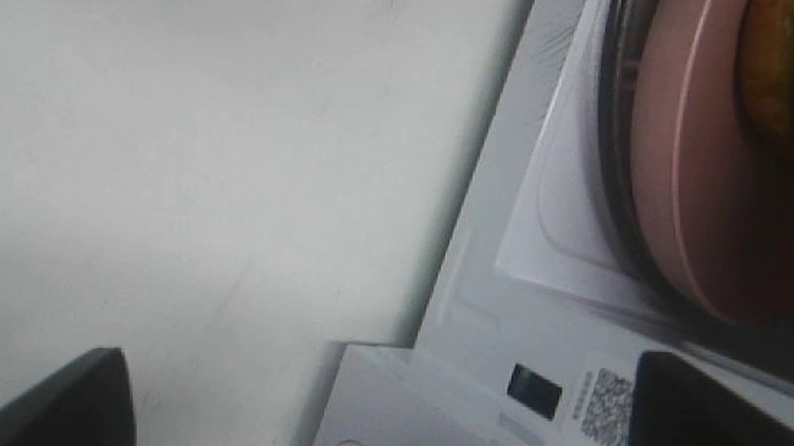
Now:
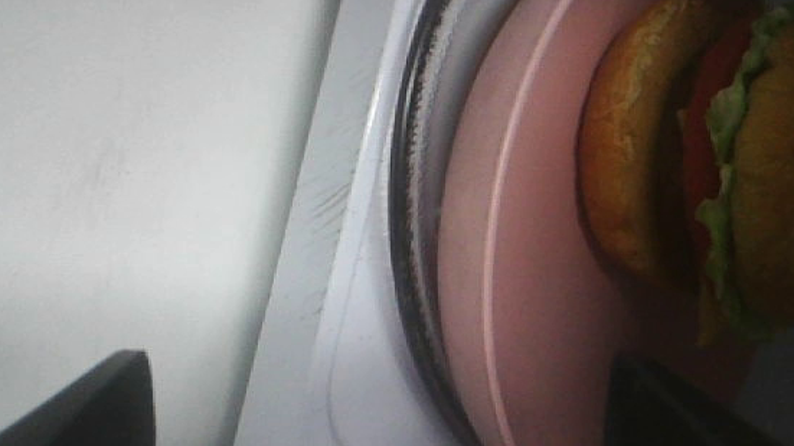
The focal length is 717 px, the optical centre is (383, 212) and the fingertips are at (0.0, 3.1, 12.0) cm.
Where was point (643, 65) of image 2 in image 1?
out of view
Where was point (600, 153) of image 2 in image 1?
[762, 32]
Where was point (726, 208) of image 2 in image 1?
out of view
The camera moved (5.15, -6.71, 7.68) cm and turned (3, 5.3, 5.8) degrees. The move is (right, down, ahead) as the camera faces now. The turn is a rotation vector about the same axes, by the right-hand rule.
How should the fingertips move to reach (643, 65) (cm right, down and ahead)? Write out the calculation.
Match in image 1: out of view, so can't triangulate
Depth ≈ 25.4 cm
Right of the camera ≈ 9.1 cm
Down from the camera ≈ -5.1 cm
Offset = (right, down, depth) − fingertips = (9.1, -5.1, 25.4) − (0.0, 3.1, 12.0) = (9.1, -8.2, 13.4) cm
If I closed now, would that point be between the fingertips? no
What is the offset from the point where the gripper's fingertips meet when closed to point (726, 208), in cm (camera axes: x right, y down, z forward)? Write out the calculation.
Match in image 1: out of view, so can't triangulate
Depth ≈ 23.4 cm
Right of the camera = (x − centre x) × depth ÷ focal length = (726 − 383) × 23.4 ÷ 717 = 11.2 cm
Down from the camera = (y − centre y) × depth ÷ focal length = (208 − 212) × 23.4 ÷ 717 = -0.1 cm
Offset = (right, down, depth) − fingertips = (11.2, -0.1, 23.4) − (0.0, 3.1, 12.0) = (11.2, -3.2, 11.4) cm
If I closed now, would that point be between the fingertips? no
